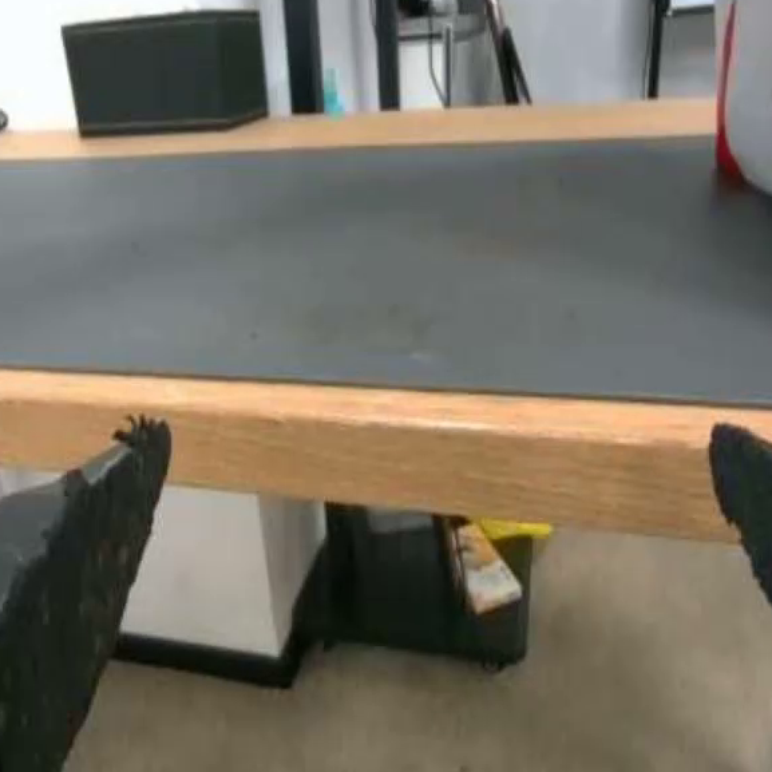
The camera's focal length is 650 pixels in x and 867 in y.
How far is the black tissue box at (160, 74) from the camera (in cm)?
75.5
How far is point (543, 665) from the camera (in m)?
1.195
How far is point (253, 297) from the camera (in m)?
0.317
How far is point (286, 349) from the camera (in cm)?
27.2
